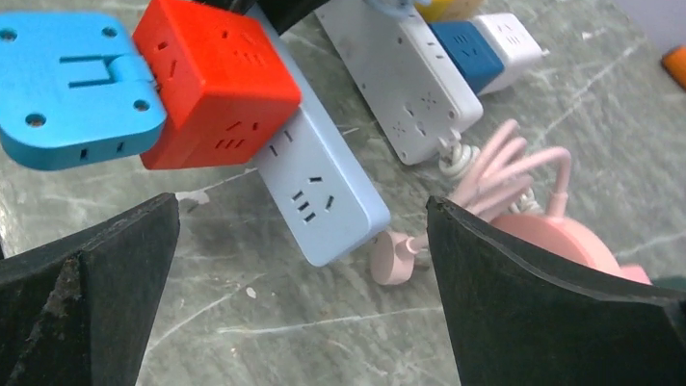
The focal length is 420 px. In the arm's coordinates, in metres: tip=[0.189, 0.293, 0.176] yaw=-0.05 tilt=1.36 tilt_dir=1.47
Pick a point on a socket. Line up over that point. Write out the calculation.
Socket: pixel (402, 83)
Where the gripper would land: (259, 287)
Gap right in the image ≈ 0.102 m
Gap up in the image ≈ 0.157 m
Image right, in the arm's axes = (cos(yaw), sin(yaw)) = (cos(-0.05), sin(-0.05)) = (0.999, -0.050)
Image up, in the arm's axes = (-sin(yaw), cos(yaw)) = (0.050, 0.999)
Move = gap right × image right + gap up × image up = 0.102 × (0.999, -0.050) + 0.157 × (0.050, 0.999) = (0.110, 0.152) m
New position = tip + move = (0.189, 0.293) + (0.110, 0.152) = (0.299, 0.445) m
Distance to move = √(0.110² + 0.152²) = 0.188 m
Lined up before the move (within 0.02 m)? 0.188 ≥ 0.02, so no
